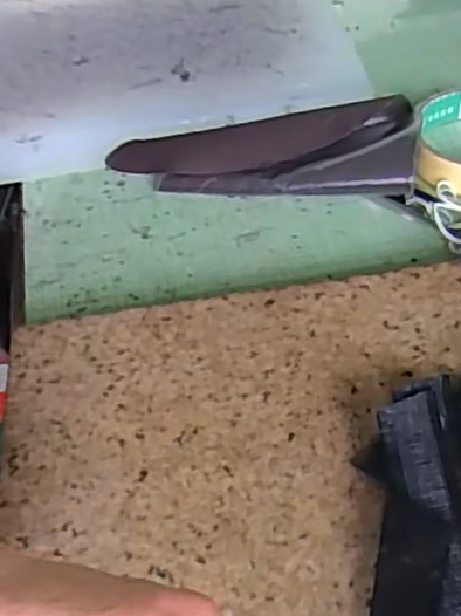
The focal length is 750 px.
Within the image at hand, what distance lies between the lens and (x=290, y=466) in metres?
0.288

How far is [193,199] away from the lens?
44.5cm

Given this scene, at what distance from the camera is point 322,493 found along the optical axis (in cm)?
27.8

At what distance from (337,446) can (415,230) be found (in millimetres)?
165

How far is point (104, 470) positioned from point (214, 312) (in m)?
0.092

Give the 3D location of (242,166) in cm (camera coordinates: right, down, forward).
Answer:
(0.8, -8.2, 44.3)

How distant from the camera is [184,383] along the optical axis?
323 millimetres

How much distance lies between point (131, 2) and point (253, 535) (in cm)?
44.3

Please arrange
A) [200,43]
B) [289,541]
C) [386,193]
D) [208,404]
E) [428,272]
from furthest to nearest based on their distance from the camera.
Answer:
[200,43] > [386,193] > [428,272] > [208,404] > [289,541]

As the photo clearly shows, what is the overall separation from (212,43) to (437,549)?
0.390 metres

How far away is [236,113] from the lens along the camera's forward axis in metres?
0.464

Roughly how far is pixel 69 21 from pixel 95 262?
231 mm

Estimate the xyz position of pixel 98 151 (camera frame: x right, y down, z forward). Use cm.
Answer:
(-7.9, -9.4, 46.0)

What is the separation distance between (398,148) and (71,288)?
0.641 ft

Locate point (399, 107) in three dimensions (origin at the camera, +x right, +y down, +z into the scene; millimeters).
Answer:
(106, -125, 467)

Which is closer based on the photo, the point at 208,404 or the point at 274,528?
the point at 274,528

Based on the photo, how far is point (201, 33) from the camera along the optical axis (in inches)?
21.00

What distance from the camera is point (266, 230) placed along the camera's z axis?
0.418 metres

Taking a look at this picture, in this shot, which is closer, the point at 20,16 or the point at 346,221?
the point at 346,221

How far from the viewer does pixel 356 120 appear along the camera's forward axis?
454 millimetres

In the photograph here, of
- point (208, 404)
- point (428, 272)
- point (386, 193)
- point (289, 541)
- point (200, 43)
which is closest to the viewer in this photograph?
point (289, 541)

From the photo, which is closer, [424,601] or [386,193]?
[424,601]

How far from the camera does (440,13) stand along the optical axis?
657 mm
